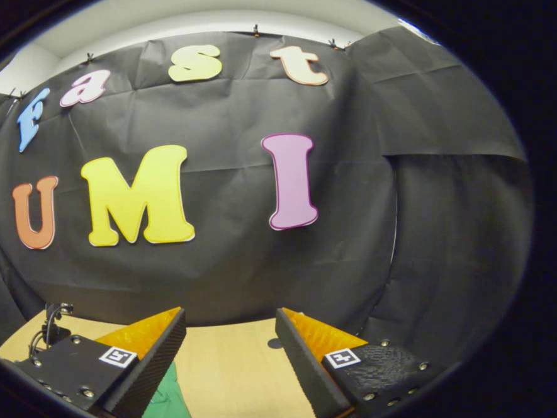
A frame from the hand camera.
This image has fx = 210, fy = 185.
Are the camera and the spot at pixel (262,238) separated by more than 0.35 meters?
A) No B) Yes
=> B) Yes
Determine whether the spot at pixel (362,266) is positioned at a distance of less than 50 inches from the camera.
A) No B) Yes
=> B) Yes
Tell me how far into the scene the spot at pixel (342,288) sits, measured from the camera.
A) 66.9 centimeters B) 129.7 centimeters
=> A) 66.9 centimeters
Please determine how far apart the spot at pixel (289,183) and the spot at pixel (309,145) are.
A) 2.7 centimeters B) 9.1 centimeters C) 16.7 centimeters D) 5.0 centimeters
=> C) 16.7 centimeters
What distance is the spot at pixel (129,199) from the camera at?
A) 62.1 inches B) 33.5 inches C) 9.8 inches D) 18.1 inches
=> D) 18.1 inches
